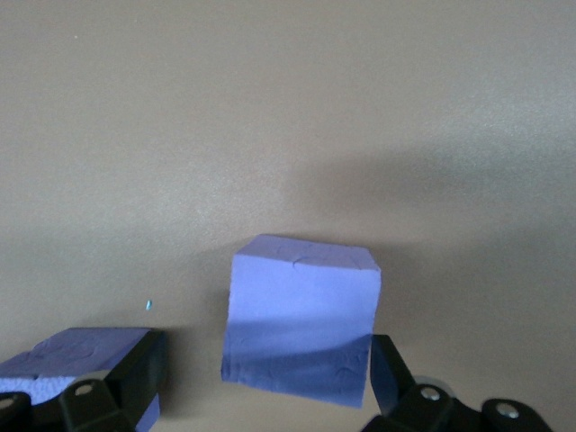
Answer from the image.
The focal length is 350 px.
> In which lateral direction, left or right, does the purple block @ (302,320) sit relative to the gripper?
right
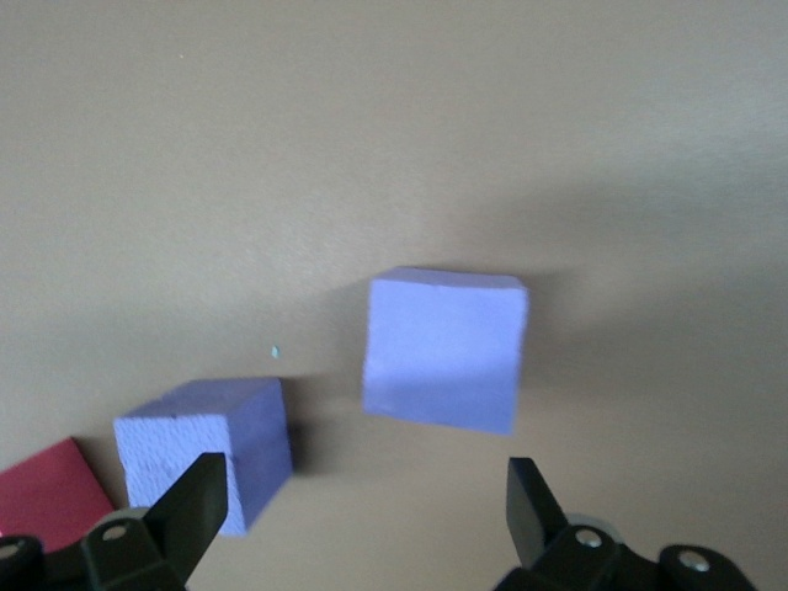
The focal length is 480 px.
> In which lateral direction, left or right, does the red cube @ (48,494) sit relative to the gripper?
left
